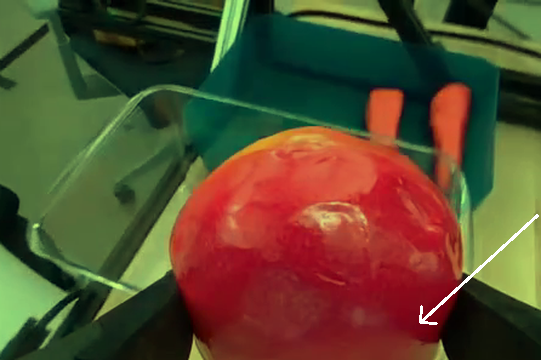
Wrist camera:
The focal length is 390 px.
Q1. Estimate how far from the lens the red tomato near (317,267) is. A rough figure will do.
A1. 8 cm

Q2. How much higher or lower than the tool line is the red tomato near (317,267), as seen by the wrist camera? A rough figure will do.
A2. 2 cm up

